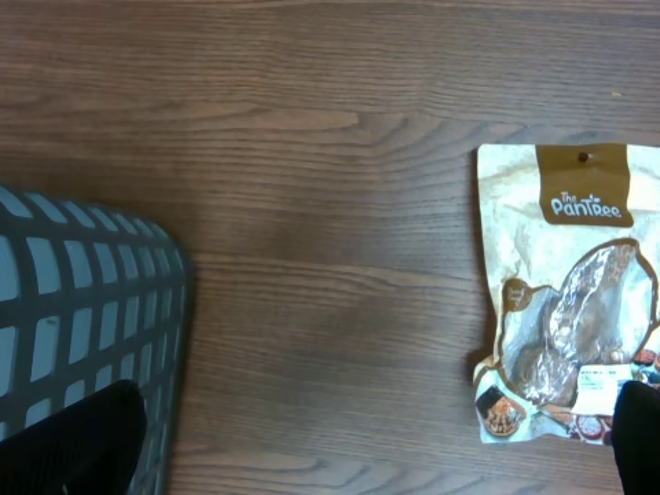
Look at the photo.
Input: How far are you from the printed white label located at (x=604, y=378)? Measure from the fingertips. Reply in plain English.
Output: Something like 295 millimeters.
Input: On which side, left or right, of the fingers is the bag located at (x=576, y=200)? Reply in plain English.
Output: Right.
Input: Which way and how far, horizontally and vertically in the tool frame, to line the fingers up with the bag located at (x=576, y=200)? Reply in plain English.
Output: To line the gripper up with the bag located at (x=576, y=200) in its own frame, it should move 149 millimeters right and 38 millimeters down.
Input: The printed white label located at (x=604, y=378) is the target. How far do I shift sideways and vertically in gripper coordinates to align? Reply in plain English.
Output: The gripper should go 171 millimeters right and 157 millimeters down.
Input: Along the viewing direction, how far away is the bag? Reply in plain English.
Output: The bag sits about 323 millimeters away.
